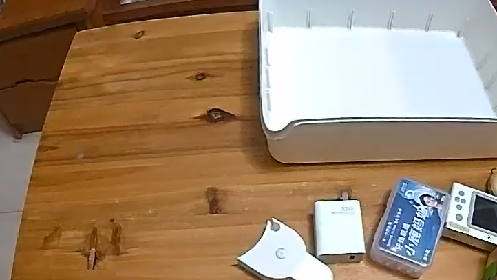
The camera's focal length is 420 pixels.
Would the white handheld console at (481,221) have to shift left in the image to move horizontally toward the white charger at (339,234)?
yes
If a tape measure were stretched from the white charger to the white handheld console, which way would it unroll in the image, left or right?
right
